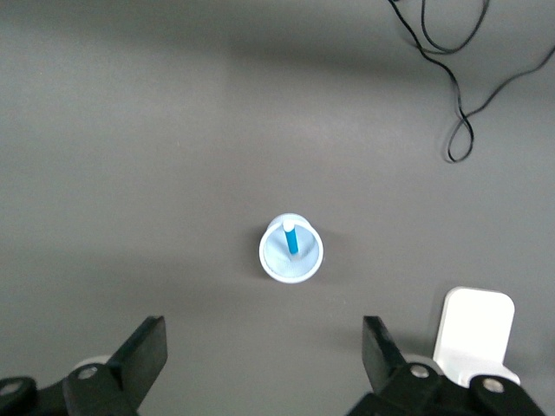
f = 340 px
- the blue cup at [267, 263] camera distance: 489 millimetres
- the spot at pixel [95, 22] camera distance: 520 millimetres
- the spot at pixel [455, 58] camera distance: 543 millimetres
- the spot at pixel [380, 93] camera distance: 547 millimetres
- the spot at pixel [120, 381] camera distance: 113 millimetres
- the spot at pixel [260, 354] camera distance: 594 millimetres
